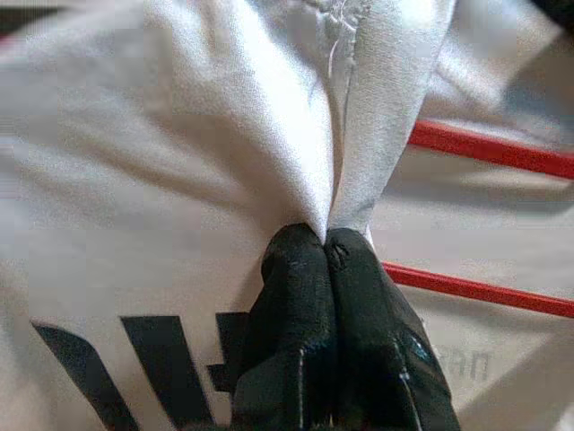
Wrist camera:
Operator: Identify the one closer to the camera: the point at (203,276) or the point at (273,110).
Robot: the point at (273,110)
Operator: Is the point at (169,154) more than 21 centimeters from where the picture was taken? Answer yes or no.
Robot: no
Operator: Given 3.7 centimeters, is the white shirt at pixel (178,134) nearer the camera than that? Answer yes or no.
Robot: no
Operator: Work out how far the point at (121,101) is from the camera's viewpoint.
Robot: 9.0 centimeters
Operator: Find the distance between the point at (139,234) and the camera.
Robot: 10.9 centimeters
Operator: How far would I have to move to get from the point at (121,101) to the white shirt at pixel (178,134) in a straight line?
Robot: 1.6 centimeters
Operator: Would you say the point at (194,57) lies more than 4.1 centimeters from where the camera is? Answer yes or no.
Robot: yes
Operator: For the log: distance between the point at (194,57) and the point at (203,276)?
Robot: 6.4 centimeters
